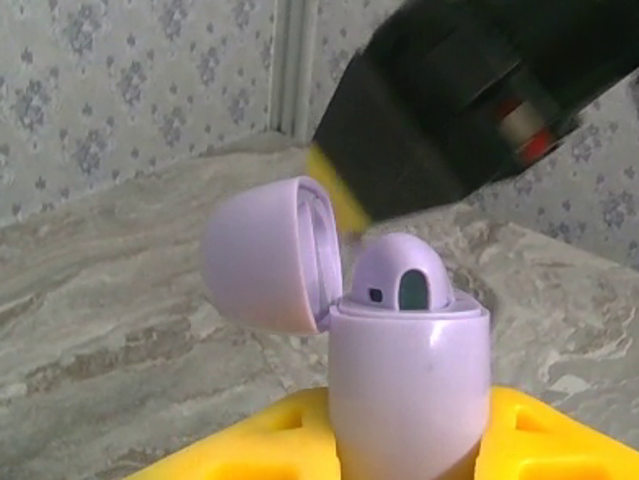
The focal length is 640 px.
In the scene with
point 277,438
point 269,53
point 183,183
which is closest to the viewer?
point 277,438

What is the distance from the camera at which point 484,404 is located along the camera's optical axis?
77mm

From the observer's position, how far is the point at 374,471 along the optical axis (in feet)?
0.242

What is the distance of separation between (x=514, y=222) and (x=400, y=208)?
0.553 metres

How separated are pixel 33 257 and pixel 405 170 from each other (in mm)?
473

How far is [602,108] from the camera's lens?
2.239 feet

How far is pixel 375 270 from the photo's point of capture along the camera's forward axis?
0.079 meters

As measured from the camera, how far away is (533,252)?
675 mm

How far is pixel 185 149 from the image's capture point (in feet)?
2.686

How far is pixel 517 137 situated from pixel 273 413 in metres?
0.127

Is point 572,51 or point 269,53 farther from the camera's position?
point 269,53

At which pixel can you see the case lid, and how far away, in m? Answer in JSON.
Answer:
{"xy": [273, 253], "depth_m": 0.080}

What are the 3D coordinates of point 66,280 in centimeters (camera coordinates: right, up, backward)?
(-21.0, -3.2, -56.5)

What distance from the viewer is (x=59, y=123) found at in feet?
2.171

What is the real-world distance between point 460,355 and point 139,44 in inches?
27.57

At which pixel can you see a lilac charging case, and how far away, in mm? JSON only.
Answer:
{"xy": [409, 397], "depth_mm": 72}

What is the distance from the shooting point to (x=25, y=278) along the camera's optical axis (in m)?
0.563

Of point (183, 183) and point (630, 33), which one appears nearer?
point (630, 33)

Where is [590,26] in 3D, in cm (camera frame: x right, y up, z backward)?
(8.1, 6.4, -18.0)
